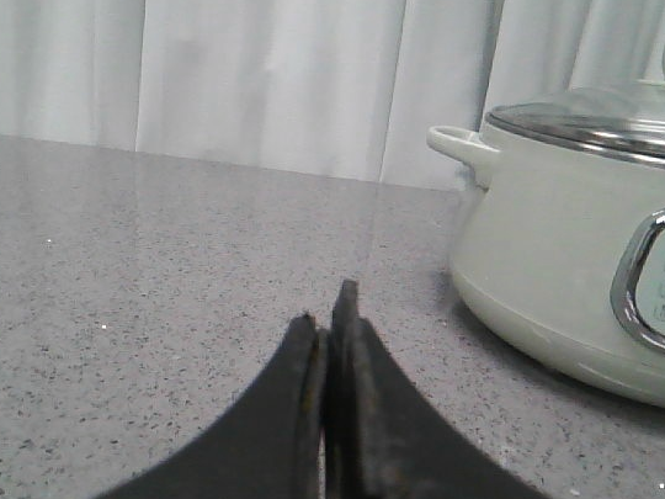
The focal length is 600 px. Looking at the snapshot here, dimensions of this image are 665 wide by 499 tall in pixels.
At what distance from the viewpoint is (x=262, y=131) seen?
2.518 feet

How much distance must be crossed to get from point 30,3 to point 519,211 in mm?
653

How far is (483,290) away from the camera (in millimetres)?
360

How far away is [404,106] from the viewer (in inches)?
29.49

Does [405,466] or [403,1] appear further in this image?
[403,1]

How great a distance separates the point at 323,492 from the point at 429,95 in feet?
2.233

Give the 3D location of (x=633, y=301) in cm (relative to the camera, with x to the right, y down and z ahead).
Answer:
(14.5, 2.5, 29.3)

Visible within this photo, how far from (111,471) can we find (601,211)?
250mm

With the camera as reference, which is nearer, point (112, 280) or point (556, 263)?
point (556, 263)

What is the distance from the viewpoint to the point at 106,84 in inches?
29.34

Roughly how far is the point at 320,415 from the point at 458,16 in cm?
69.7

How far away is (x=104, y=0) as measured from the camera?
2.315ft

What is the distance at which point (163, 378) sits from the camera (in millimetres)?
303

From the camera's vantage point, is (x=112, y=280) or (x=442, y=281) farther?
(x=442, y=281)

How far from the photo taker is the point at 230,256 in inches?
18.49

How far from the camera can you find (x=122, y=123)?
764mm

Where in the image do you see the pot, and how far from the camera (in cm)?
(583, 263), 30.8 cm

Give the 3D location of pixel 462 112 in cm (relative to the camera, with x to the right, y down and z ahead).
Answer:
(16.4, -17.2, 75.4)
